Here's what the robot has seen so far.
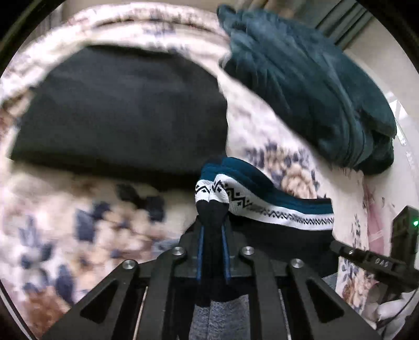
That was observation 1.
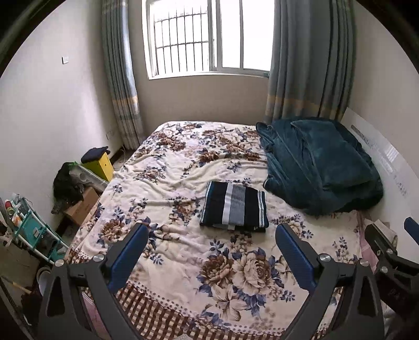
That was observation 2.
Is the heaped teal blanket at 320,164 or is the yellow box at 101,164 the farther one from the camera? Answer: The yellow box.
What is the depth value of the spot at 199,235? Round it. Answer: ~0.68m.
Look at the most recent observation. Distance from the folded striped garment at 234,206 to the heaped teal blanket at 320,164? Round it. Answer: ~0.55m.
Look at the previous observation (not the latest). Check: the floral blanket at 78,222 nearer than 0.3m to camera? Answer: Yes.
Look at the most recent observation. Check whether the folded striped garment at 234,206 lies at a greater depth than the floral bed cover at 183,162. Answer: No.
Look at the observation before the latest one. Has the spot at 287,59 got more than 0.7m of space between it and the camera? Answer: No.
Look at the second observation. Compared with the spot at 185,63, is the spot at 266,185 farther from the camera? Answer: No.
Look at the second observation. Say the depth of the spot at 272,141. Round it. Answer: ~1.09m.
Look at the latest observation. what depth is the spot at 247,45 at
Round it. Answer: ~1.19m.
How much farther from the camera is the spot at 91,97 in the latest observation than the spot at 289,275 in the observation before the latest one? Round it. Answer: 1.24m.
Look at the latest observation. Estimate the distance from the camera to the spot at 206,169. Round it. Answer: ~1.00m.
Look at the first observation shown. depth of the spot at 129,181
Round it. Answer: ~0.16m.
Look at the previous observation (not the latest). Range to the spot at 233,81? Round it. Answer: ~0.32m.
